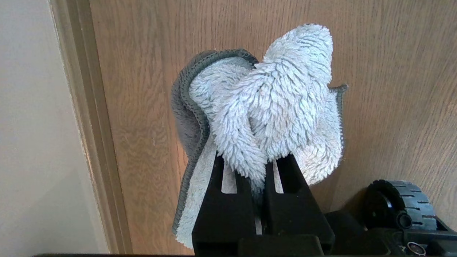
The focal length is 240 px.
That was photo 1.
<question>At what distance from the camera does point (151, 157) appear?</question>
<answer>0.504 metres</answer>
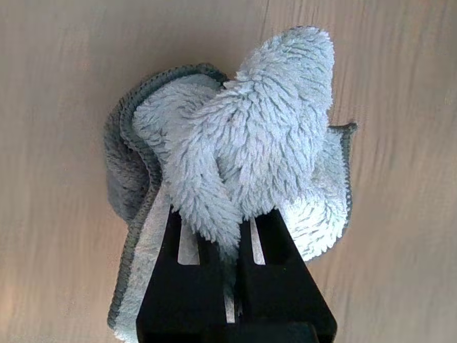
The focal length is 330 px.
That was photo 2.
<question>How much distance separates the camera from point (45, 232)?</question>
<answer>0.190 metres</answer>
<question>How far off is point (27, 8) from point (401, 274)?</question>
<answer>0.312 metres</answer>
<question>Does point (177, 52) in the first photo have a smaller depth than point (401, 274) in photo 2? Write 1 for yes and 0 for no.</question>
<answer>0</answer>
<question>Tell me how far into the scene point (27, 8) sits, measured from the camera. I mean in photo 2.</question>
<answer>0.142 metres</answer>
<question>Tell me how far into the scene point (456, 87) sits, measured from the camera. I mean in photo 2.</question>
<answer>0.279 metres</answer>
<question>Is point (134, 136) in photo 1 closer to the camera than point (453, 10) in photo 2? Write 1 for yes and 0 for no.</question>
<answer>0</answer>
